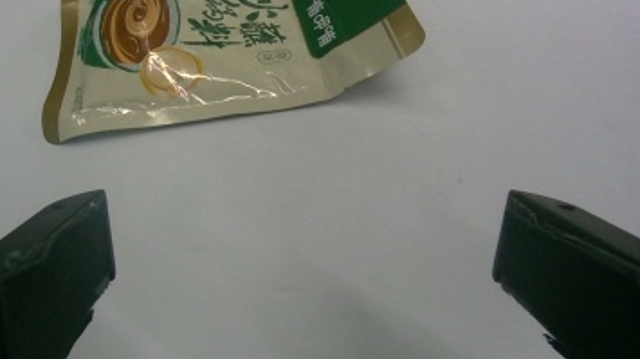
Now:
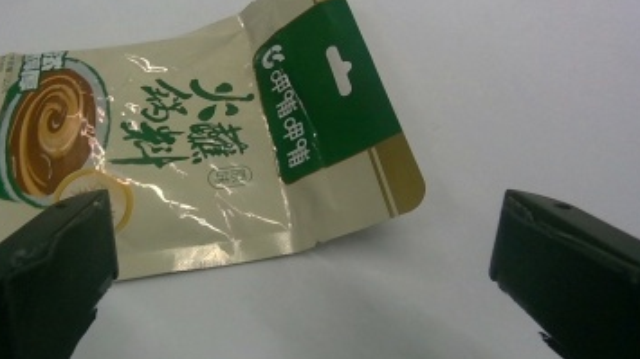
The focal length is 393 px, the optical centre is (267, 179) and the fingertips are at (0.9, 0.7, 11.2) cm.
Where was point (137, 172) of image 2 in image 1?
[204, 50]
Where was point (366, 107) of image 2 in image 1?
out of view
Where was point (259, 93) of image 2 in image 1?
[292, 3]
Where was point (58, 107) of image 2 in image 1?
[140, 5]
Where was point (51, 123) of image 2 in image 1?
[135, 16]
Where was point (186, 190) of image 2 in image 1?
[241, 63]
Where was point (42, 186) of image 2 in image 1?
[132, 58]
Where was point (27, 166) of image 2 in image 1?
[119, 46]
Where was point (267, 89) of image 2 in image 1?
out of view
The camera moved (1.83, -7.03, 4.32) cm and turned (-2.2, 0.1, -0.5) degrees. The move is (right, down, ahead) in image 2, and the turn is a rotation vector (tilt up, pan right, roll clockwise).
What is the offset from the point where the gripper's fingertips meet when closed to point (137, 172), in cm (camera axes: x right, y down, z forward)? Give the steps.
In image 1: (204, 50)
Lens distortion: small
With the camera's turn undone = (204, 50) rotated by (2.2, -0.1, 0.5) degrees = (204, 32)
Parallax in y = 32 - 172 = -140 px
Pixels from centre = 32 - 179 = -147 px
Depth = (focal length * move down - pixels from centre * move ahead) / parallax = (393 * (-7.03) - (-147) * 4.32) / (-140) = (-2762.79 - (-635.04)) / (-140) = -2127.75 / (-140) = 15.2 cm
Right of the camera = (x - centre x) * depth / focal length = (137 - 267) * 15.2 / 393 = -5.0 cm
Down from the camera = (y - centre y) * depth / focal length = (172 - 179) * 15.2 / 393 = -0.3 cm
Offset = (right, down, depth) - fingertips = (-5.0, -0.3, 15.2) - (0.9, 0.7, 11.2) = (-5.9, -1.0, 4.0) cm
Would the fingertips close on that exact spot? no
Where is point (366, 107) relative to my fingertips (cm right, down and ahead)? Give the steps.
In image 1: out of view, so can't triangulate
Estimated depth: about 14.2 cm
Right of the camera = (x - centre x) * depth / focal length = (366 - 267) * 14.2 / 393 = 3.6 cm
Down from the camera = (y - centre y) * depth / focal length = (107 - 179) * 14.2 / 393 = -2.6 cm
Offset = (right, down, depth) - fingertips = (3.6, -2.6, 14.2) - (0.9, 0.7, 11.2) = (2.7, -3.3, 3.0) cm
Would the fingertips close on that exact spot? no
